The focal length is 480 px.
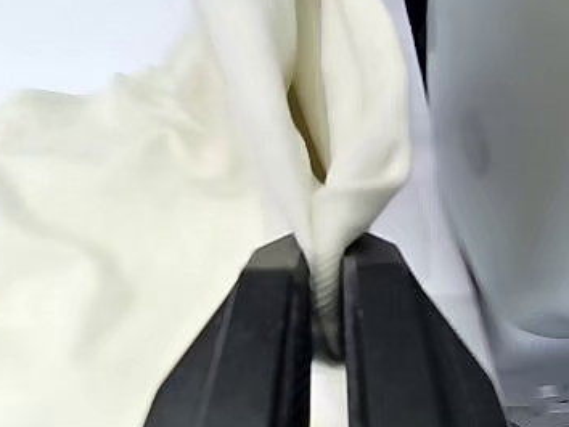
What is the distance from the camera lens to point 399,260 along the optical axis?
74mm

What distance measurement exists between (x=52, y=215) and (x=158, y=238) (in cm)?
5.5

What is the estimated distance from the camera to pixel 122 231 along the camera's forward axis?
26.9 cm

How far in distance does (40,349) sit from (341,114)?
0.182 meters

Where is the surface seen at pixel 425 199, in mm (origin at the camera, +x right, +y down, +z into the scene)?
(75, -8, 253)

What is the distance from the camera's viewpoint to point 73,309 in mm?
226

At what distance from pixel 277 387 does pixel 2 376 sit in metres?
0.207

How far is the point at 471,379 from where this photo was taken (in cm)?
5.8

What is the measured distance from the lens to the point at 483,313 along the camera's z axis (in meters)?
0.209

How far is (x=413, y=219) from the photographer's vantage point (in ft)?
0.808

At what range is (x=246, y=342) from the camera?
0.064 meters

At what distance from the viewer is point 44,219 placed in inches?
10.71

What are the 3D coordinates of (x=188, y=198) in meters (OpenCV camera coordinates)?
(-0.051, -0.008, 0.276)

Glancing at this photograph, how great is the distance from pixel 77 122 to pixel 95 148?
2.9 cm

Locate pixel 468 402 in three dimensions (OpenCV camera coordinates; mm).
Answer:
(22, 23, 55)

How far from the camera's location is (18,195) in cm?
29.1

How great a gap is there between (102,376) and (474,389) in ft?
0.596
